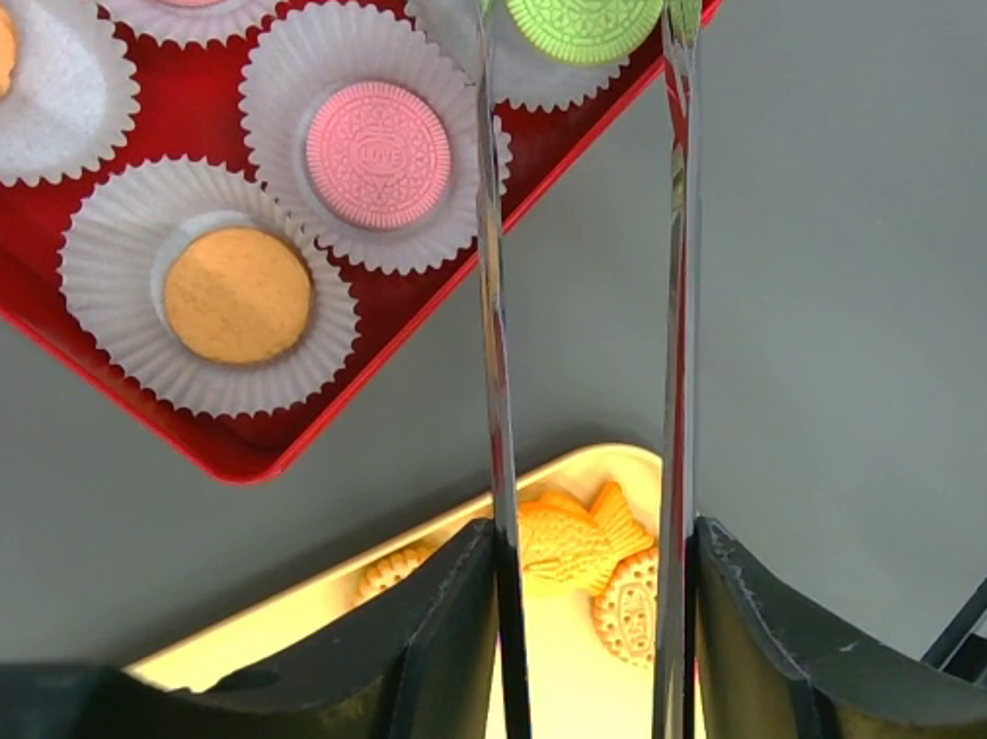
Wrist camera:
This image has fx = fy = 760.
distance camera to the green round cookie at (586, 18) (centimeters) ... 19.0
the green round cookie at (586, 18) sideways correction (centimeters; use signs: + is right) ... -0.3
gripper lateral delta to the orange fish cookie at (572, 544) (centimeters; positive means right) ... -0.8
the yellow tray at (590, 700) side-to-side offset (centimeters; count right as positive) ... -0.1
